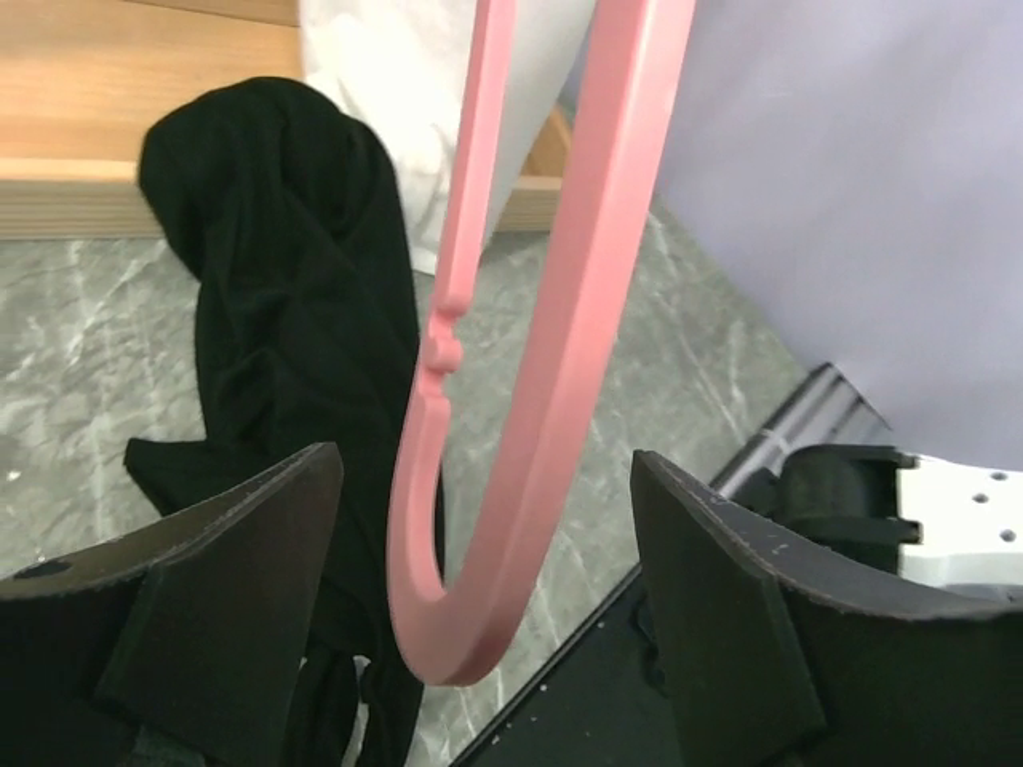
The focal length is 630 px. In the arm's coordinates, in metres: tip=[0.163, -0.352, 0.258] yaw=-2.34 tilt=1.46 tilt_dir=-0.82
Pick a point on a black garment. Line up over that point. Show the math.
Black garment: at (272, 190)
Spot straight below the gripper: (484, 461)
Offset right in the image ≈ -0.074 m
Offset up in the image ≈ 0.236 m
Image right, in the arm's axes = (cos(yaw), sin(yaw)) = (cos(-2.34), sin(-2.34)) = (-0.696, -0.718)
Image up, in the arm's axes = (-sin(yaw), cos(yaw)) = (0.718, -0.696)
Move = offset right × image right + offset up × image up = -0.074 × (-0.696, -0.718) + 0.236 × (0.718, -0.696) = (0.221, -0.111) m
New position = tip + move = (0.163, -0.352) + (0.221, -0.111) = (0.384, -0.463) m
Length of the move = √(0.221² + (-0.111)²) = 0.247 m
Lined up before moving (within 0.02 m)? 0.247 ≥ 0.02, so no
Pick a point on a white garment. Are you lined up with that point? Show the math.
White garment: at (389, 59)
Spot straight below the gripper: (484, 461)
Offset right in the image ≈ -0.026 m
Offset up in the image ≈ 0.367 m
Image right, in the arm's axes = (cos(yaw), sin(yaw)) = (cos(-2.34), sin(-2.34)) = (-0.696, -0.718)
Image up, in the arm's axes = (-sin(yaw), cos(yaw)) = (0.718, -0.696)
Move = offset right × image right + offset up × image up = -0.026 × (-0.696, -0.718) + 0.367 × (0.718, -0.696) = (0.282, -0.237) m
New position = tip + move = (0.163, -0.352) + (0.282, -0.237) = (0.445, -0.589) m
Length of the move = √(0.282² + (-0.237)²) = 0.368 m
Lined up (within 0.02 m)? 0.368 ≥ 0.02, so no
